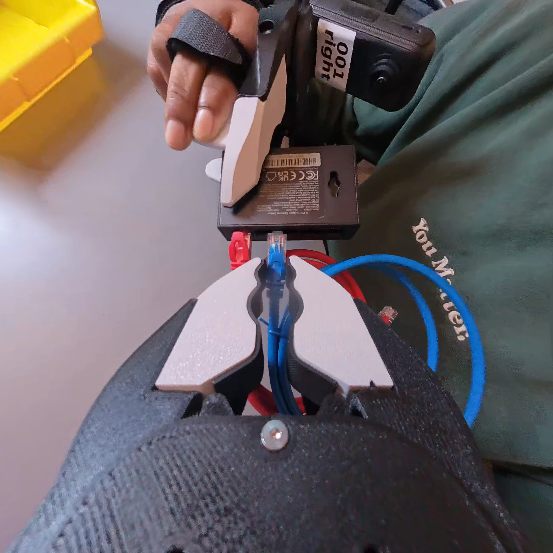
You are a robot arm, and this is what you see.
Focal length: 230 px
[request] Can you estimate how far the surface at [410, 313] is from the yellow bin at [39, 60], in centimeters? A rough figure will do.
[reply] 45 cm
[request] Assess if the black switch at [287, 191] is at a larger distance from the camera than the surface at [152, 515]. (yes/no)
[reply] yes
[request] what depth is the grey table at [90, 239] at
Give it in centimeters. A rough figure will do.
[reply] 24 cm
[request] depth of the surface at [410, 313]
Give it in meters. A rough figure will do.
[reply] 0.26 m
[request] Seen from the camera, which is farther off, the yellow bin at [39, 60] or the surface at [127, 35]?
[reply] the surface at [127, 35]
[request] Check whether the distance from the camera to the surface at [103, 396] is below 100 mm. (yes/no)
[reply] yes
